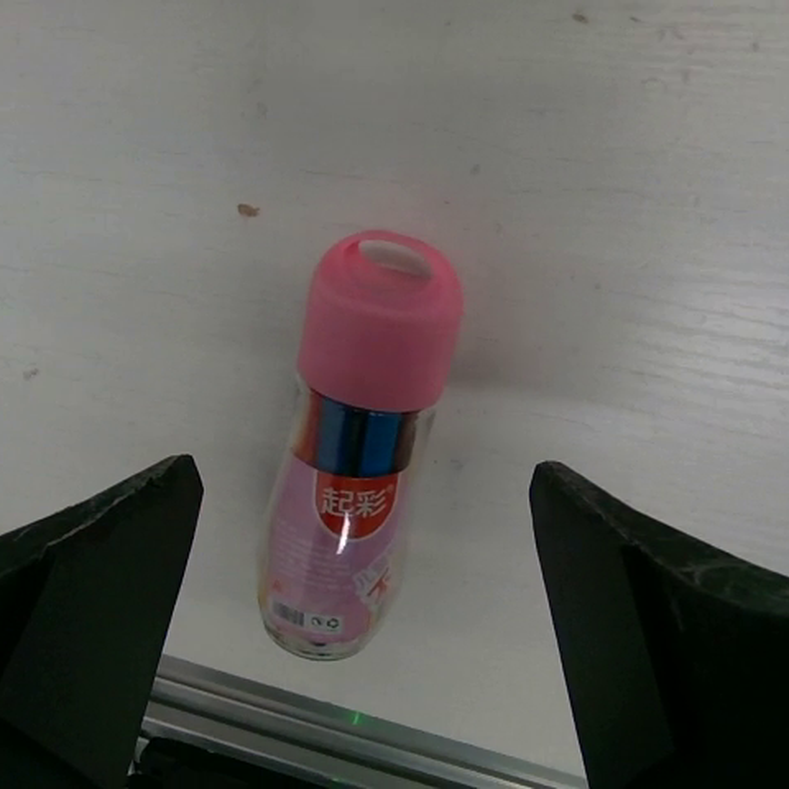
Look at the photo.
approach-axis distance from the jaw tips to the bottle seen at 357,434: 0.022 metres.
